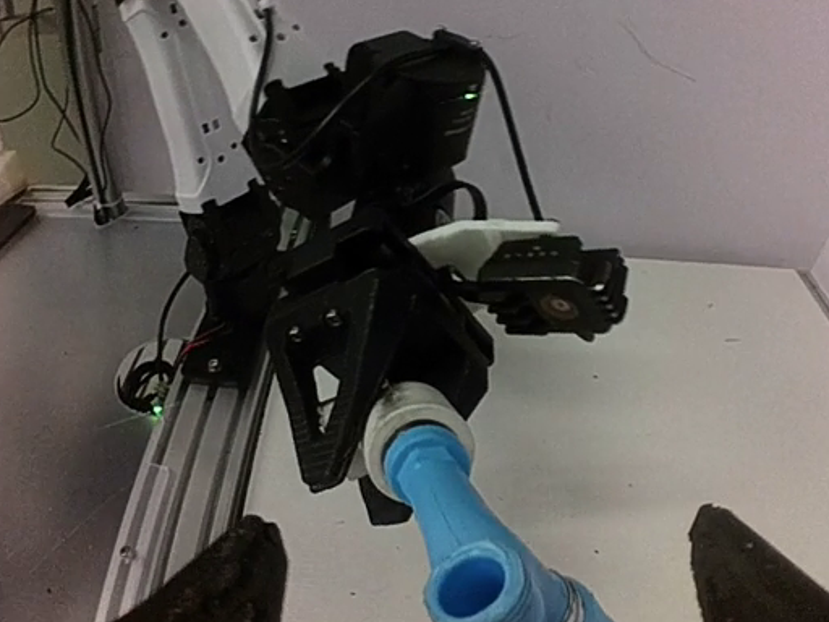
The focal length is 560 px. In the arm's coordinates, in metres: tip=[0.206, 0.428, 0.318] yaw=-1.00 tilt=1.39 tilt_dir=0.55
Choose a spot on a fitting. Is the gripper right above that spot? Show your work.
Fitting: pixel (402, 421)
Where the gripper would land: (484, 576)
Offset right in the image ~ -0.022 m
Offset up in the image ~ 0.065 m
Image right, in the arm's axes = (cos(yaw), sin(yaw)) = (cos(-1.00), sin(-1.00)) = (0.540, -0.841)
Image up, in the arm's axes = (-sin(yaw), cos(yaw)) = (0.841, 0.540)
Move = offset right * image right + offset up * image up = -0.022 * (0.540, -0.841) + 0.065 * (0.841, 0.540) = (0.043, 0.054) m
New position = tip + move = (0.206, 0.428) + (0.043, 0.054) = (0.249, 0.482) m
Distance to move = sqrt(0.043**2 + 0.054**2) = 0.069 m
Lined up (within 0.02 m)? 0.069 >= 0.02, so no
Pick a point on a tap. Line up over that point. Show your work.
Tap: pixel (463, 527)
Where the gripper would land: (484, 576)
Offset right in the image ~ -0.004 m
Offset up in the image ~ 0.016 m
Image right, in the arm's axes = (cos(yaw), sin(yaw)) = (cos(-1.00), sin(-1.00)) = (0.540, -0.841)
Image up, in the arm's axes = (-sin(yaw), cos(yaw)) = (0.841, 0.540)
Move = offset right * image right + offset up * image up = -0.004 * (0.540, -0.841) + 0.016 * (0.841, 0.540) = (0.011, 0.012) m
New position = tip + move = (0.206, 0.428) + (0.011, 0.012) = (0.217, 0.440) m
Distance to move = sqrt(0.011**2 + 0.012**2) = 0.016 m
Already lined up (within 0.02 m)? 0.016 < 0.02, so yes
